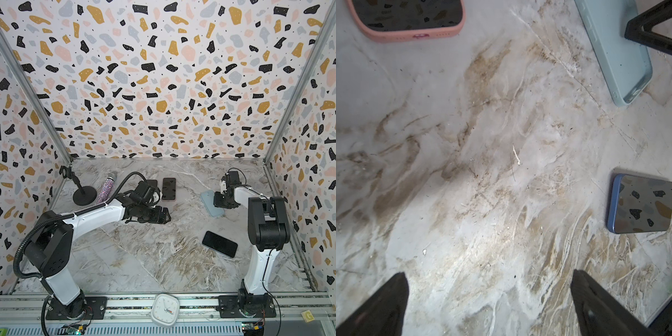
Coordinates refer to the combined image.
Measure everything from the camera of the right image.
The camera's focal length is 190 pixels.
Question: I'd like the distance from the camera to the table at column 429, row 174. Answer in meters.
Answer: Approximately 0.144 meters.

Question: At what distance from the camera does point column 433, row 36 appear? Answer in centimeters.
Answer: Approximately 14.0 centimeters.

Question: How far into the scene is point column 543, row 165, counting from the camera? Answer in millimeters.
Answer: Approximately 196 millimeters.

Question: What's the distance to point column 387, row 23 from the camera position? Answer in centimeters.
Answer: Approximately 12.0 centimeters.

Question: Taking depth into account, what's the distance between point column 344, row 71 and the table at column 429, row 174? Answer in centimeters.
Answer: Approximately 8.2 centimeters.

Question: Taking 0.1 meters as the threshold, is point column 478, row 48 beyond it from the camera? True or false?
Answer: True.

